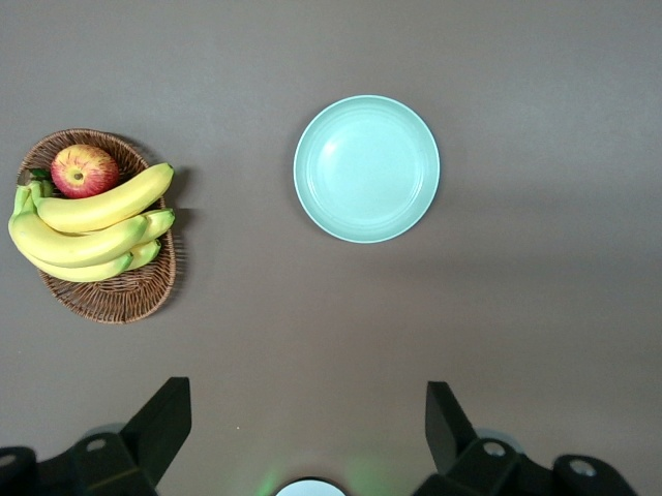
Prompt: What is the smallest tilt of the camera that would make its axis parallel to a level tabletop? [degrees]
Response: Roughly 76°.

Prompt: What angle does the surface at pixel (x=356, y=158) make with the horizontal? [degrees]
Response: Roughly 0°.

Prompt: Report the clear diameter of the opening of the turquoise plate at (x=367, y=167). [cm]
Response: Roughly 18.6 centimeters.

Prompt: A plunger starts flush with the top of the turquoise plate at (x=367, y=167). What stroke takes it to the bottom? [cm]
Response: Roughly 1.7 centimeters.

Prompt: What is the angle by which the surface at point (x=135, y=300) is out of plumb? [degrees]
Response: Roughly 61°.

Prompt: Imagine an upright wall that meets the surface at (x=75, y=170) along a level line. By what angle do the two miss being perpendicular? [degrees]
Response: Roughly 11°.

